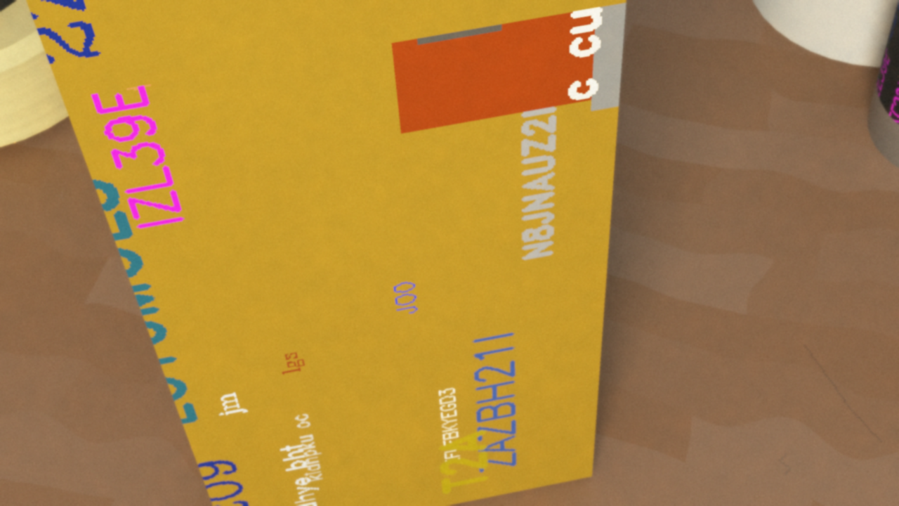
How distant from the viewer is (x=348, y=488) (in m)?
0.33

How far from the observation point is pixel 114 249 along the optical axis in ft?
1.30

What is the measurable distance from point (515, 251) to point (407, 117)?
1.78 inches

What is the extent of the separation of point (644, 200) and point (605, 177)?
14.4cm

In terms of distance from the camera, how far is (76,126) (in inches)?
8.69

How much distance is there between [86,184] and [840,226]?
21.6cm

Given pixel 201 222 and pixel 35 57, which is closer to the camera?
pixel 201 222

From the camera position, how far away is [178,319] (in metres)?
0.26

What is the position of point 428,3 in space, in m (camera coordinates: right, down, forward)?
(-0.003, -0.038, 0.216)

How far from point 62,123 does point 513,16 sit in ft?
0.80

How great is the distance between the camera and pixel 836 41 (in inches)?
16.69

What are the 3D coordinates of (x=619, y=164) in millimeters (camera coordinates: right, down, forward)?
(49, -26, 407)

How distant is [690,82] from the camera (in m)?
0.43

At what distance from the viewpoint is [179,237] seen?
24.6 cm

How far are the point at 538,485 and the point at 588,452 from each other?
0.65 inches

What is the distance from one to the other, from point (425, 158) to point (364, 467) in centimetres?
10.1

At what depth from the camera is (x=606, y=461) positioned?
0.35 m

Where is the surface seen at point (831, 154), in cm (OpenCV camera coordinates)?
(11.0, -2.9, 40.6)

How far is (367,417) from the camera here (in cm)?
30.3

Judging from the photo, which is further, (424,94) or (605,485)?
(605,485)

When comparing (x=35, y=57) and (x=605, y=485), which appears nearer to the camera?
(x=605, y=485)

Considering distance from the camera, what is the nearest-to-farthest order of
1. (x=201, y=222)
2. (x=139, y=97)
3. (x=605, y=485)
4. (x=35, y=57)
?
(x=139, y=97) < (x=201, y=222) < (x=605, y=485) < (x=35, y=57)

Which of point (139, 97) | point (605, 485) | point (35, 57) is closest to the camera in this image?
point (139, 97)
